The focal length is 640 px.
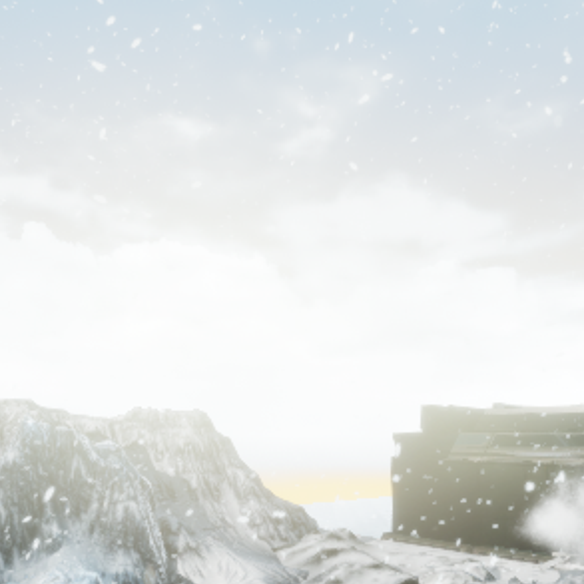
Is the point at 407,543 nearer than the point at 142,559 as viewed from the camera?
No

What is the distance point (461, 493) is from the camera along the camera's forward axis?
22.1 m

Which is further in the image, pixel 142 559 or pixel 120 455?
pixel 120 455

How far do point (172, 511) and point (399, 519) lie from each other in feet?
27.9

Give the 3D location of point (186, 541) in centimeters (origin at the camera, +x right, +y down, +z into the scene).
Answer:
(-336, 787, 1911)

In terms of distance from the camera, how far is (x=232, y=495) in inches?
899

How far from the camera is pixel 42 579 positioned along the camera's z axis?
593 inches

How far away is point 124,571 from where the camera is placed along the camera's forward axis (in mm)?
16545

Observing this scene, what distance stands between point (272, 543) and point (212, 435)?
4921 millimetres

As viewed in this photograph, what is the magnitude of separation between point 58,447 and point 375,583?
10891 mm

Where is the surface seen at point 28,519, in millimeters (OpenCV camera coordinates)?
(-7661, 6700, 17419)

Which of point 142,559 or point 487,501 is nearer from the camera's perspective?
point 142,559

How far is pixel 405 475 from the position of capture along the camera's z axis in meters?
23.8

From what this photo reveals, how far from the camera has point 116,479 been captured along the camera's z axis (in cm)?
1967

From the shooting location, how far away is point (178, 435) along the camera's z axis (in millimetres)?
24059

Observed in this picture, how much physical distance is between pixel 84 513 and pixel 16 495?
6.83 ft

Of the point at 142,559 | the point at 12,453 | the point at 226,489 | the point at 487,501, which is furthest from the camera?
the point at 226,489

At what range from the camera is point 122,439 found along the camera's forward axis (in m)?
24.0

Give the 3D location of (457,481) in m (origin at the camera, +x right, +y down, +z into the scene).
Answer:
(5.55, 6.71, 22.22)

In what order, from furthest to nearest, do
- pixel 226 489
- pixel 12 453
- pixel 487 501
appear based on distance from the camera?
1. pixel 226 489
2. pixel 487 501
3. pixel 12 453

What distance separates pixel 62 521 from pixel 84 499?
1.25 m

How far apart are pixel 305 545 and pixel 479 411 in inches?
348

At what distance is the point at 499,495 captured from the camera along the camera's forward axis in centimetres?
2109
